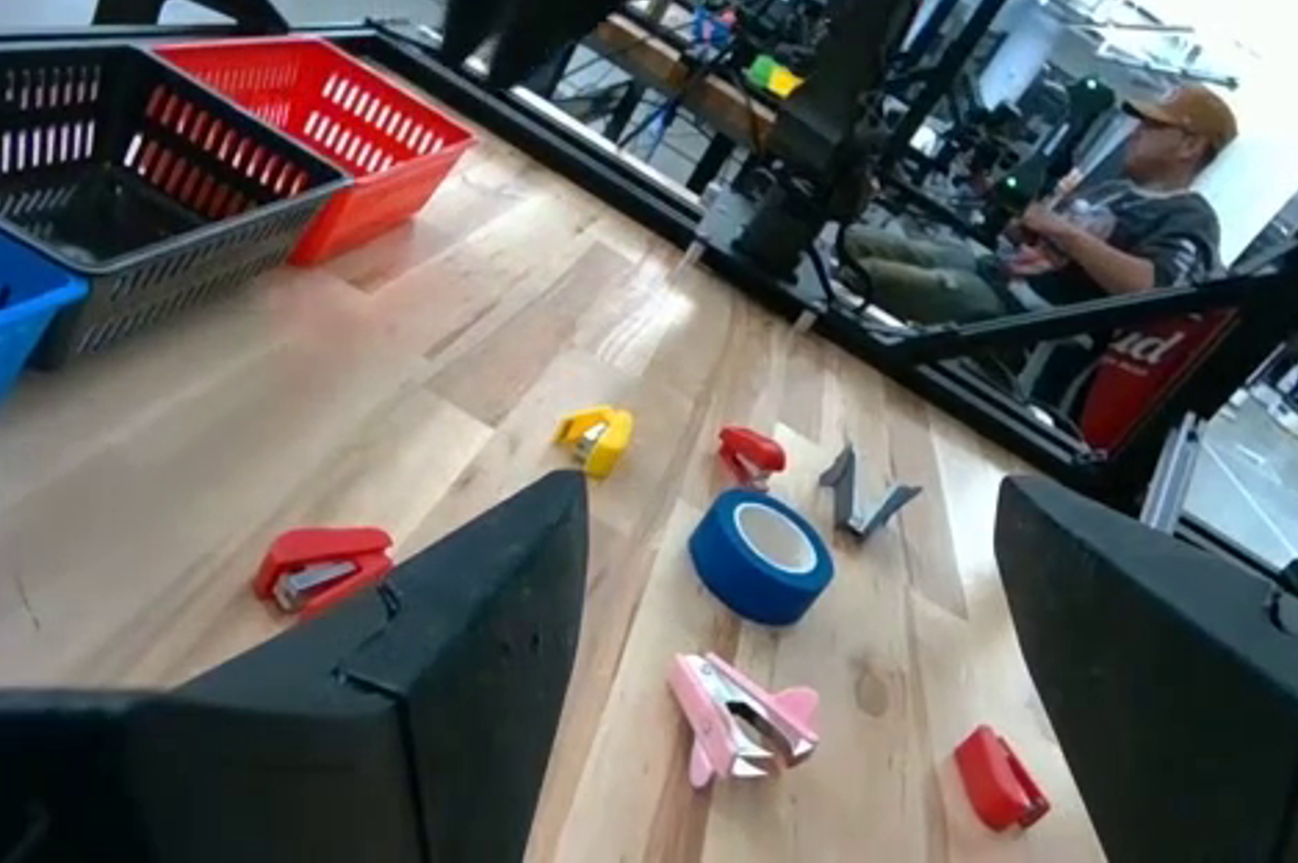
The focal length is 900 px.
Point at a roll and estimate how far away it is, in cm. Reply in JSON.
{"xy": [759, 557], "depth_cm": 38.8}
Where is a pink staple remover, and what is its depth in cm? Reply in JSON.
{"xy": [748, 723], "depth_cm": 31.8}
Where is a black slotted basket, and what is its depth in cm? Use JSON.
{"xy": [150, 186], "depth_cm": 38.9}
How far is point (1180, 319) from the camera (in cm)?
77.1
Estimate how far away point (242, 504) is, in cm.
29.3
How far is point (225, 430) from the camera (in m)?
0.315
